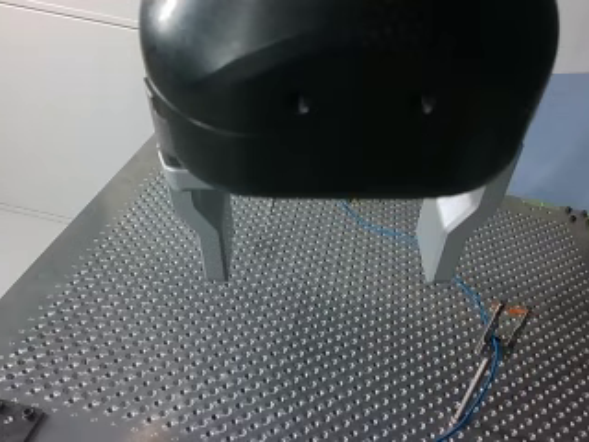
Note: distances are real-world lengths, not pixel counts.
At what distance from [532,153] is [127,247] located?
2.503 ft

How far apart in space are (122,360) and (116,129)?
117.5 centimetres

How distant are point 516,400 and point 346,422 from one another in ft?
0.682

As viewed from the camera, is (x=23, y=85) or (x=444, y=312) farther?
(x=23, y=85)

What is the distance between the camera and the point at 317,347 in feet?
2.157

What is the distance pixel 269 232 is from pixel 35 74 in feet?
3.640

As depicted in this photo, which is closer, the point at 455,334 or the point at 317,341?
the point at 317,341

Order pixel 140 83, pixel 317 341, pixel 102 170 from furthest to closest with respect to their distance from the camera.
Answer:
pixel 102 170, pixel 140 83, pixel 317 341

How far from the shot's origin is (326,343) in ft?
2.184

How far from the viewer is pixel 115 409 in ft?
1.787

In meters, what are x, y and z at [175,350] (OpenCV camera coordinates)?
(-0.133, 0.145, 0.620)

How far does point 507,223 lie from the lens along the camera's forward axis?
972mm

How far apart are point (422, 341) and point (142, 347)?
0.337m

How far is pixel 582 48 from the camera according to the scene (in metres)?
1.099

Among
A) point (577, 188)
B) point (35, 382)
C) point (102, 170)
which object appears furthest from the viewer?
point (102, 170)

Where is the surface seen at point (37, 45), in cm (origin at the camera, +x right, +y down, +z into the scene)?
(-70.1, -47.9, 154.0)

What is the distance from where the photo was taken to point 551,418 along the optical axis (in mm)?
622

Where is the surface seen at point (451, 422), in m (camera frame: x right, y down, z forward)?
(0.168, 0.216, 0.595)

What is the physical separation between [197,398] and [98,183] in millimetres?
1333

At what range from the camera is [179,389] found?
578 millimetres

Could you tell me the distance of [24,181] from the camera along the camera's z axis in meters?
1.806

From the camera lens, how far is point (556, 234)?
0.966m

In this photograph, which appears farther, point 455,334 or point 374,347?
point 455,334
